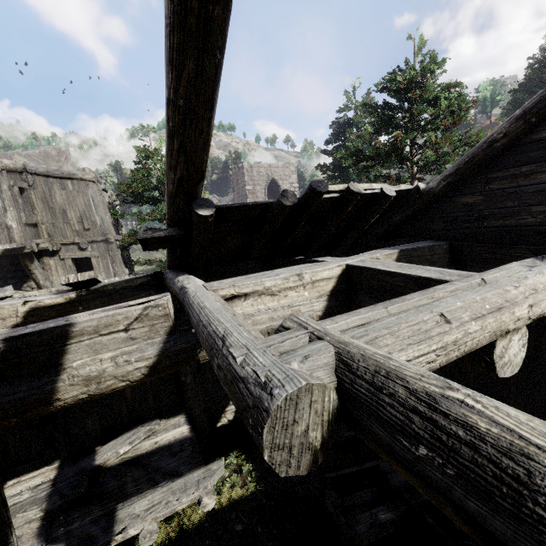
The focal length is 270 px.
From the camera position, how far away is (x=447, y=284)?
231cm

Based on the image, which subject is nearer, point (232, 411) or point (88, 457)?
point (88, 457)

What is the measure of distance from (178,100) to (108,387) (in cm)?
286

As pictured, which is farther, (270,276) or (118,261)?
(118,261)

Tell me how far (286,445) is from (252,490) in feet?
16.8

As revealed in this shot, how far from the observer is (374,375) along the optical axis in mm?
1188

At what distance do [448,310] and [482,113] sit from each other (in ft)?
347

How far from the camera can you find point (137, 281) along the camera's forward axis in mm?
5023

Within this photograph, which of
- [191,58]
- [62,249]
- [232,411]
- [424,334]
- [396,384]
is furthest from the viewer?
[62,249]

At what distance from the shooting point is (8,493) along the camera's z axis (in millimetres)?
4359

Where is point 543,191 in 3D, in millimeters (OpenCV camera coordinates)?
(3854, -1163, 3896)

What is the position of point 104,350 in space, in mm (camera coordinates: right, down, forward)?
(-1698, 778, 2752)

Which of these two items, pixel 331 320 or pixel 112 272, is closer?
pixel 331 320

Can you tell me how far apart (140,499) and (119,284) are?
11.0ft

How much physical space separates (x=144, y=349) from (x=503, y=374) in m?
3.41

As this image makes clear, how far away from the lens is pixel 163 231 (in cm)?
381

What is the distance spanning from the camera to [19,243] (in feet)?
27.8

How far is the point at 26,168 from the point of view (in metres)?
10.6

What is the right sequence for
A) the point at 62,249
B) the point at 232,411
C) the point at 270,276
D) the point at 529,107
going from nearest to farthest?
the point at 270,276 → the point at 529,107 → the point at 232,411 → the point at 62,249

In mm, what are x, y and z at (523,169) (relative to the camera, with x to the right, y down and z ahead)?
(3730, -1544, 4066)

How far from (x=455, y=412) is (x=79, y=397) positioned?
3.16 metres

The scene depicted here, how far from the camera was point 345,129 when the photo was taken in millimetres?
19172

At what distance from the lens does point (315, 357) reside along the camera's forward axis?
1393 millimetres
